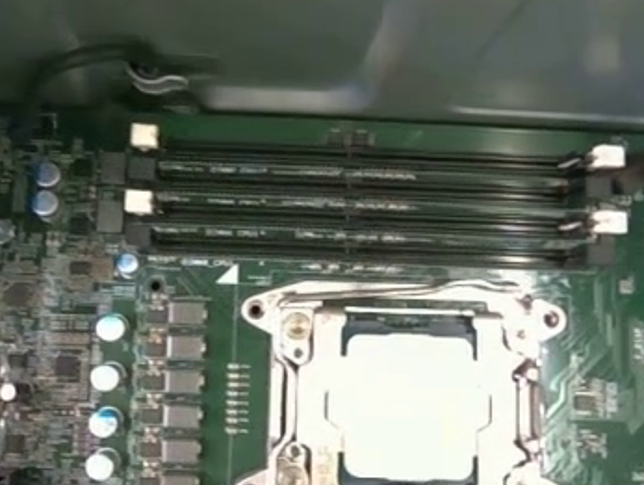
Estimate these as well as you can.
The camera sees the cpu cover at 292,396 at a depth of 22.4 cm.
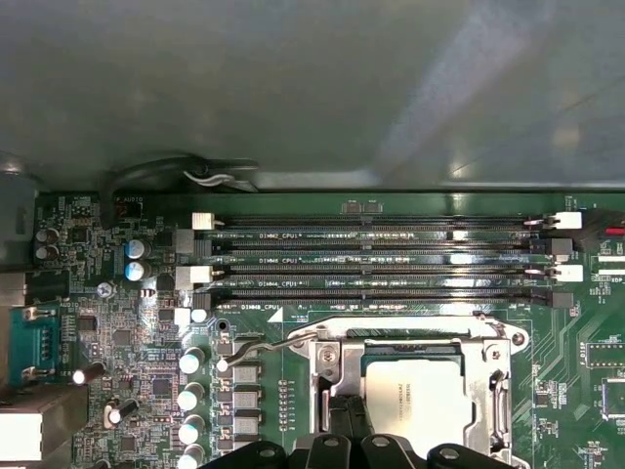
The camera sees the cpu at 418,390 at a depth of 15.6 cm.
